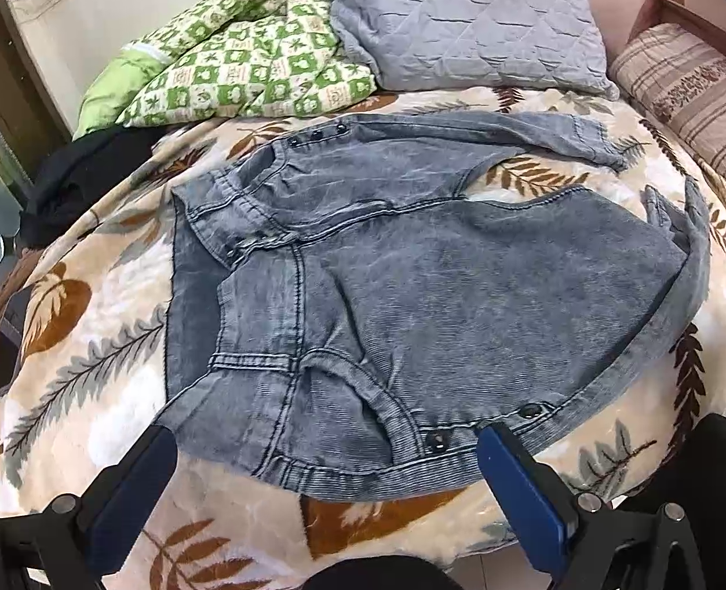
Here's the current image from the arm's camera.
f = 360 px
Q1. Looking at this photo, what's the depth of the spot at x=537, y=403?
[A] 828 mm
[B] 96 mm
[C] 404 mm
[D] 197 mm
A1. D

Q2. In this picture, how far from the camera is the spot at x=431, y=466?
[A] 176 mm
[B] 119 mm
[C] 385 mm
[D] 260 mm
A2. A

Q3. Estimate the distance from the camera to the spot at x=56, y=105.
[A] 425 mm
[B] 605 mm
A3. B

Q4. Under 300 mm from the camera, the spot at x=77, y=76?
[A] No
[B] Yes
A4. A

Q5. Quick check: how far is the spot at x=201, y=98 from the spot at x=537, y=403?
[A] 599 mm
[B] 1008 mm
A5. A

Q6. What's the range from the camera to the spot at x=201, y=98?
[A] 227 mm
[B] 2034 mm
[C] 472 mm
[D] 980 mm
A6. C

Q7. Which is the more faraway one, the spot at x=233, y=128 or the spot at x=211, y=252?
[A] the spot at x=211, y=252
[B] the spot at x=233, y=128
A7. B

